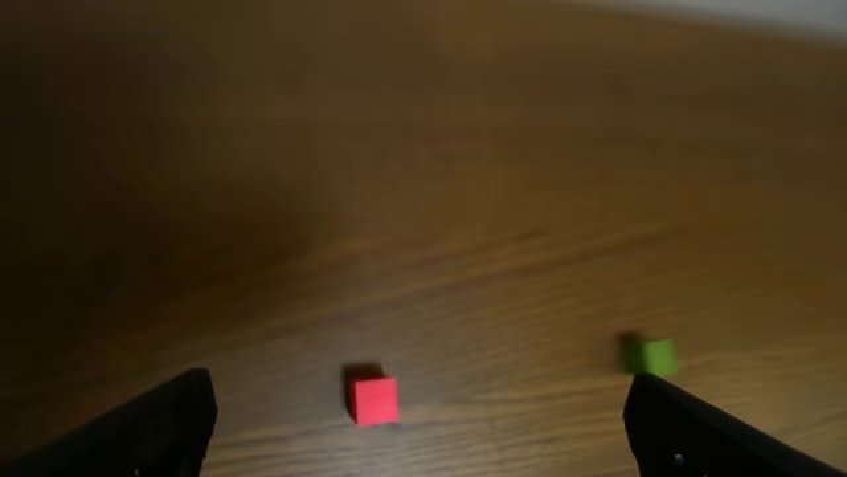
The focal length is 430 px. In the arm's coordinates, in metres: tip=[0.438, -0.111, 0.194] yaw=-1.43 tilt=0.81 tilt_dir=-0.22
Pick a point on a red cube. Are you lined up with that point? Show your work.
Red cube: pixel (373, 399)
Going straight down, the gripper lands at: (325, 371)
Offset right in the image ~ 0.029 m
Offset up in the image ~ -0.015 m
Image right, in the arm's axes = (cos(yaw), sin(yaw)) = (cos(-1.43), sin(-1.43)) = (0.140, -0.990)
Image up, in the arm's axes = (-sin(yaw), cos(yaw)) = (0.990, 0.140)
Move = offset right * image right + offset up * image up = 0.029 * (0.140, -0.990) + (-0.015) * (0.990, 0.140) = (-0.011, -0.031) m
Target = tip + move = (0.438, -0.111) + (-0.011, -0.031) = (0.427, -0.142) m
Distance to move = sqrt((-0.011)**2 + (-0.031)**2) = 0.033 m
Lined up (within 0.02 m)? 0.033 >= 0.02, so no
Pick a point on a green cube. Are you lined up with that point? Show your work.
Green cube: pixel (649, 357)
Going straight down, the gripper lands at: (325, 371)
Offset right in the image ~ 0.244 m
Offset up in the image ~ 0.016 m
Image right, in the arm's axes = (cos(yaw), sin(yaw)) = (cos(-1.43), sin(-1.43)) = (0.140, -0.990)
Image up, in the arm's axes = (-sin(yaw), cos(yaw)) = (0.990, 0.140)
Move = offset right * image right + offset up * image up = 0.244 * (0.140, -0.990) + 0.016 * (0.990, 0.140) = (0.050, -0.239) m
Target = tip + move = (0.438, -0.111) + (0.050, -0.239) = (0.488, -0.350) m
Distance to move = sqrt(0.050**2 + (-0.239)**2) = 0.244 m
Lined up (within 0.02 m)? 0.244 >= 0.02, so no
